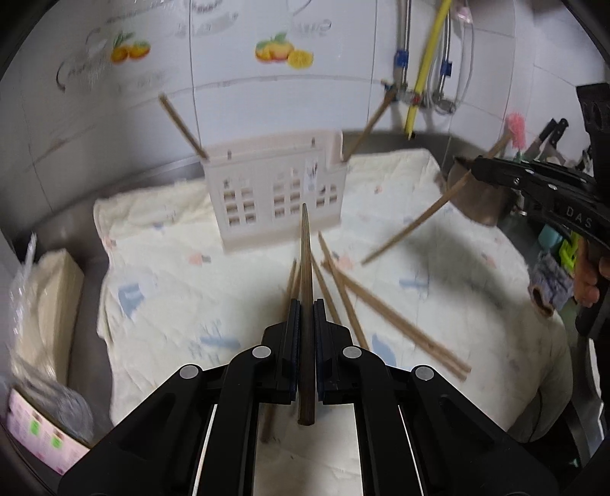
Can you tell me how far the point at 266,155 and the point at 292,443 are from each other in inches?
11.60

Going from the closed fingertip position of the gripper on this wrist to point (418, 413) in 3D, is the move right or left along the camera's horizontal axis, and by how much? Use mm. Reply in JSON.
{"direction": "right", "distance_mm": 32}

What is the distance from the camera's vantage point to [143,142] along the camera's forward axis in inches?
10.82

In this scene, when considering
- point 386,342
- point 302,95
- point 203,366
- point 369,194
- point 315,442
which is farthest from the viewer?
point 369,194

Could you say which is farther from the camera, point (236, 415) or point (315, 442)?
point (315, 442)

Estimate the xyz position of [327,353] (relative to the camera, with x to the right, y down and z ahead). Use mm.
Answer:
(7, 37, 76)

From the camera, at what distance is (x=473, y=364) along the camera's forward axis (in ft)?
0.66

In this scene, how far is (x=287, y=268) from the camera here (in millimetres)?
310

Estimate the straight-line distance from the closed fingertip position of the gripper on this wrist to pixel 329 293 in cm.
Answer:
15.4

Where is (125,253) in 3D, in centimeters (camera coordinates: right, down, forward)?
(-29.1, 1.2, 29.3)

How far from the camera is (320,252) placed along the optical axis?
333 mm

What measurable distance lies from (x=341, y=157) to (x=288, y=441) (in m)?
0.36

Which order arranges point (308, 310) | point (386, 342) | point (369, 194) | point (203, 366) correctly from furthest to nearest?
1. point (369, 194)
2. point (386, 342)
3. point (203, 366)
4. point (308, 310)

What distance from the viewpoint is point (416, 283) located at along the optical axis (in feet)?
0.96

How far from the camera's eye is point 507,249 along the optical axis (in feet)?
1.14

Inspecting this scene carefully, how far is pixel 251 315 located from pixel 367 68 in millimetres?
469

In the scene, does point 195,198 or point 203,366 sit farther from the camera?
point 195,198

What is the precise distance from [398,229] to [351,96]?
0.885ft

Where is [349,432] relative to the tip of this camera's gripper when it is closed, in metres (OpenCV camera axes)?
(0.039, 0.137, 0.033)

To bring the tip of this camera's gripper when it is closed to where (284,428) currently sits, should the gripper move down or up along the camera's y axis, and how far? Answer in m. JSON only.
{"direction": "down", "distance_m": 0.131}

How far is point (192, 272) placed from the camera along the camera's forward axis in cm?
29.5

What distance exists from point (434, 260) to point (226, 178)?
31.4cm

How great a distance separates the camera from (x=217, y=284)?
11.22 inches

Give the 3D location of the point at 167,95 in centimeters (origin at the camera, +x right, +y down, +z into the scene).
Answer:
(-20.8, -22.4, 24.9)

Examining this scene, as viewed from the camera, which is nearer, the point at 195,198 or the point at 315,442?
the point at 315,442

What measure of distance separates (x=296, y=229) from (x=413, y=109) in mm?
404

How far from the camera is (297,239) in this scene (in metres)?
0.35
